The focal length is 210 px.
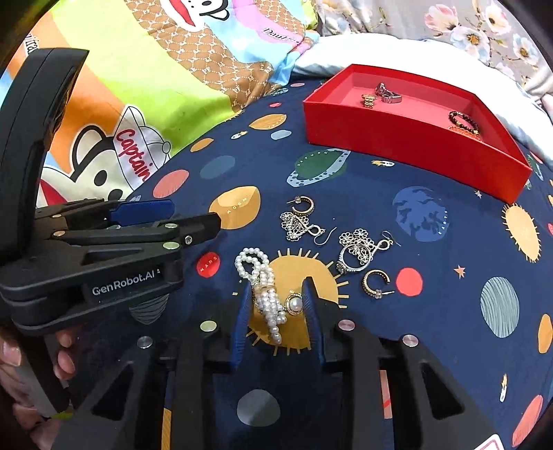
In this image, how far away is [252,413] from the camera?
0.09m

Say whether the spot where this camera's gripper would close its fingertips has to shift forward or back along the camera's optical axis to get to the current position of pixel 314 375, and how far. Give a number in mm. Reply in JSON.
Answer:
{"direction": "back", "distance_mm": 33}

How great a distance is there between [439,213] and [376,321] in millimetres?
103

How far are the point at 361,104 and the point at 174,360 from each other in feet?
1.15

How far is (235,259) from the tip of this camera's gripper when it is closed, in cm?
3.8

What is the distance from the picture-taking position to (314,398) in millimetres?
88

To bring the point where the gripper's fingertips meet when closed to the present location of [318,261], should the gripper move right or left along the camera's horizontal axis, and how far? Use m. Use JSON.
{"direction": "right", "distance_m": 0.026}

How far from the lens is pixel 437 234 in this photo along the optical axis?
12.7 centimetres

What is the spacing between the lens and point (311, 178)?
18.1 cm

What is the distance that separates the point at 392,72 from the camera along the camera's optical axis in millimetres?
249

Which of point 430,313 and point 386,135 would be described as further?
point 386,135

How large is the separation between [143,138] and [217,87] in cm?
15.8

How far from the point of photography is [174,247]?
78 mm

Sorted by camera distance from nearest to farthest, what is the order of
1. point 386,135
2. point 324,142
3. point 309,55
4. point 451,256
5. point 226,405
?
point 226,405 → point 451,256 → point 386,135 → point 324,142 → point 309,55

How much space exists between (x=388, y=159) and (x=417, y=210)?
63 millimetres

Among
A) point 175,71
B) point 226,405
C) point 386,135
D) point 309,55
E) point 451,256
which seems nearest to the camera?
point 226,405

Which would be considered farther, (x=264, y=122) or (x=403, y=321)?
(x=264, y=122)

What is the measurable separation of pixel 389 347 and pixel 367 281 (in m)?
0.06

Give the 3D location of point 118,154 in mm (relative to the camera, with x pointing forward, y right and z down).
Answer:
(225, -224, -111)

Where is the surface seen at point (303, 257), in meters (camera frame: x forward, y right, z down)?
(0.140, 0.017, 0.016)

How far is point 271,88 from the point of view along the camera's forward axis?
363mm

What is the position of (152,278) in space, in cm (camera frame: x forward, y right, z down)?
(7.2, -4.9, 1.8)

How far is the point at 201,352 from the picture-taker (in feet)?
0.20

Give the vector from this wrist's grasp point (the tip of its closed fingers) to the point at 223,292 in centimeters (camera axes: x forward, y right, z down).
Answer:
(0.6, -3.7, 0.3)

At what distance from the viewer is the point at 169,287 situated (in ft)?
0.25

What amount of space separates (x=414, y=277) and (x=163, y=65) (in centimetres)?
43.6

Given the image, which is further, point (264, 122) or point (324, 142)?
point (264, 122)
